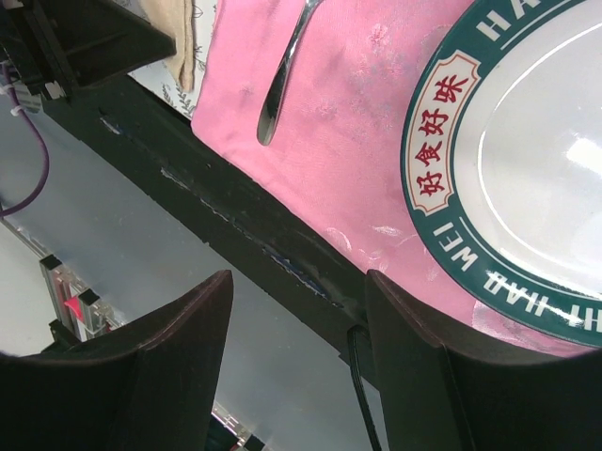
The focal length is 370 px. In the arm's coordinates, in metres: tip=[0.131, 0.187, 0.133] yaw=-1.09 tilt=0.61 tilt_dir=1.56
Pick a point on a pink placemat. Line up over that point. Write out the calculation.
Pink placemat: at (329, 164)
Going straight down, the gripper lands at: (399, 170)
Offset right in the picture: about -0.049 m
Offset up in the picture: about -0.007 m
Picture right, in the arm's axes = (cos(yaw), sin(yaw)) = (cos(-1.09), sin(-1.09)) = (0.462, -0.887)
Picture up, in the arm's axes = (-sin(yaw), cos(yaw)) = (0.887, 0.462)
Move = offset right * picture right + offset up * picture up = -0.049 * (0.462, -0.887) + (-0.007) * (0.887, 0.462) = (-0.029, 0.040) m
New position = tip + move = (0.131, 0.187) + (-0.029, 0.040) = (0.102, 0.227) m
Distance to move = sqrt((-0.029)^2 + 0.040^2) = 0.049 m
Lined up before moving (within 0.02 m)? 0.049 >= 0.02, so no
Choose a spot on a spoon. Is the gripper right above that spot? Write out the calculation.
Spoon: at (273, 105)
Going straight down, the gripper lands at: (399, 170)
Offset right in the picture: about -0.093 m
Offset up in the picture: about 0.028 m
Picture right, in the arm's axes = (cos(yaw), sin(yaw)) = (cos(-1.09), sin(-1.09)) = (0.462, -0.887)
Picture up, in the arm's axes = (-sin(yaw), cos(yaw)) = (0.887, 0.462)
Move = offset right * picture right + offset up * picture up = -0.093 * (0.462, -0.887) + 0.028 * (0.887, 0.462) = (-0.018, 0.095) m
New position = tip + move = (0.131, 0.187) + (-0.018, 0.095) = (0.113, 0.282) m
Distance to move = sqrt((-0.018)^2 + 0.095^2) = 0.097 m
Lined up (within 0.02 m)? 0.097 >= 0.02, so no
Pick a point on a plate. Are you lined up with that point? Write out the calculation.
Plate: at (502, 140)
Going straight down, the gripper lands at: (399, 170)
Offset right in the picture: about 0.052 m
Offset up in the picture: about 0.032 m
Picture right, in the arm's axes = (cos(yaw), sin(yaw)) = (cos(-1.09), sin(-1.09)) = (0.462, -0.887)
Picture up, in the arm's axes = (-sin(yaw), cos(yaw)) = (0.887, 0.462)
Move = offset right * picture right + offset up * picture up = 0.052 * (0.462, -0.887) + 0.032 * (0.887, 0.462) = (0.052, -0.031) m
New position = tip + move = (0.131, 0.187) + (0.052, -0.031) = (0.183, 0.156) m
Distance to move = sqrt(0.052^2 + (-0.031)^2) = 0.061 m
Lined up (within 0.02 m)? 0.061 >= 0.02, so no
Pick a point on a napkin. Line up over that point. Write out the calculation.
Napkin: at (170, 16)
Going straight down, the gripper lands at: (399, 170)
Offset right in the picture: about -0.183 m
Offset up in the picture: about 0.079 m
Picture right, in the arm's axes = (cos(yaw), sin(yaw)) = (cos(-1.09), sin(-1.09)) = (0.462, -0.887)
Picture up, in the arm's axes = (-sin(yaw), cos(yaw)) = (0.887, 0.462)
Move = offset right * picture right + offset up * picture up = -0.183 * (0.462, -0.887) + 0.079 * (0.887, 0.462) = (-0.014, 0.199) m
New position = tip + move = (0.131, 0.187) + (-0.014, 0.199) = (0.117, 0.386) m
Distance to move = sqrt((-0.014)^2 + 0.199^2) = 0.199 m
Lined up before moving (within 0.02 m)? 0.199 >= 0.02, so no
